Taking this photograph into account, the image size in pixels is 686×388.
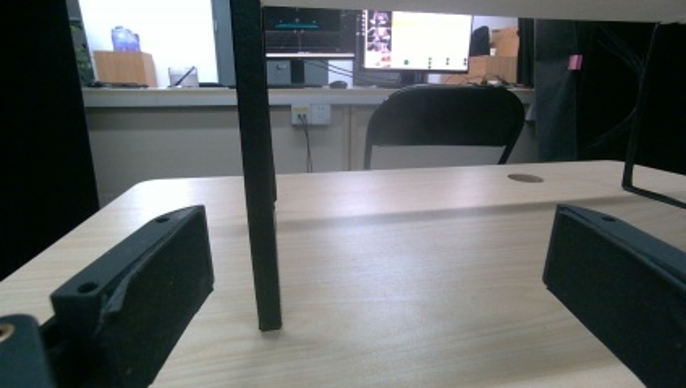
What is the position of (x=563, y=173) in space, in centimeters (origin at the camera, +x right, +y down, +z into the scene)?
(34.0, -3.1, 53.9)

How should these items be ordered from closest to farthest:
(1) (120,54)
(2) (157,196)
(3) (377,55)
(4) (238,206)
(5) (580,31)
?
(4) (238,206)
(2) (157,196)
(5) (580,31)
(3) (377,55)
(1) (120,54)

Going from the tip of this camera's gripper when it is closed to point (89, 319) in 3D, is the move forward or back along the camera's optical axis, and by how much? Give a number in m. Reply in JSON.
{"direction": "back", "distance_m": 0.062}

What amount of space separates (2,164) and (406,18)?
170.0 cm

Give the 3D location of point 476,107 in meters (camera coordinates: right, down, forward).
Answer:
(0.353, -0.231, 0.931)

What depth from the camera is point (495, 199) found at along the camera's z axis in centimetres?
42.2

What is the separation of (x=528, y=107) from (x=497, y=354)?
179.7cm

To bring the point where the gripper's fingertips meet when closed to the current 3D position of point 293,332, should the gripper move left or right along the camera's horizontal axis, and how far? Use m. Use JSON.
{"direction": "left", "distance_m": 0.038}

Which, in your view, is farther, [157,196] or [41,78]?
[41,78]

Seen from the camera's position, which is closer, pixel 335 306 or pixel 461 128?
pixel 335 306

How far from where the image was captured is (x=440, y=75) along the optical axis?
6.333 feet

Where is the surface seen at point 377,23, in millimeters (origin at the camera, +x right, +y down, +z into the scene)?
(168, -847, 1732)

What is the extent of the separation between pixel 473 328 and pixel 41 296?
277mm

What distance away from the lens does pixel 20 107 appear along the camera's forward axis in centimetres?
101.8

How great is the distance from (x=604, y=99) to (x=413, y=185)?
131.9cm

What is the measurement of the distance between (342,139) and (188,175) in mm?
682

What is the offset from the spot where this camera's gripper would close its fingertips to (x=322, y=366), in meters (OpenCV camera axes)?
(-0.020, 0.079, 0.062)

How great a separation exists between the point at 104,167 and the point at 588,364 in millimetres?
1681

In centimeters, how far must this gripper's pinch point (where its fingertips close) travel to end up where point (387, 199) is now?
31.0

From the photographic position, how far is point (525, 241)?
1.026ft

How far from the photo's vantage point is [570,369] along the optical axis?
0.17 metres

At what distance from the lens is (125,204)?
1.322 ft

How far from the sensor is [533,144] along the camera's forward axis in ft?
5.58

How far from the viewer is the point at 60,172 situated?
3.565 ft

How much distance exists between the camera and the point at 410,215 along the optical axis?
1.220 feet

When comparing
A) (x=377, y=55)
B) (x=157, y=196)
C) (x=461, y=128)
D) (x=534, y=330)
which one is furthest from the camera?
(x=377, y=55)

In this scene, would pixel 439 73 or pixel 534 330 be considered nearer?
pixel 534 330
